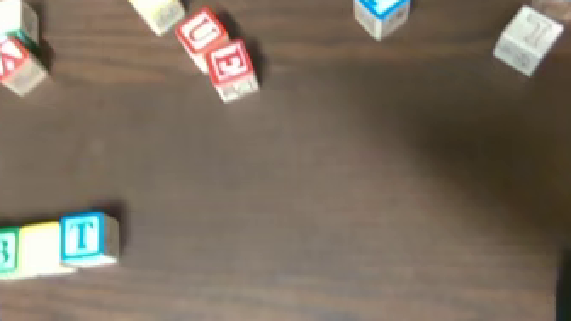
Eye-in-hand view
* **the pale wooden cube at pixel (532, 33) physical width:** 3.1 centimetres.
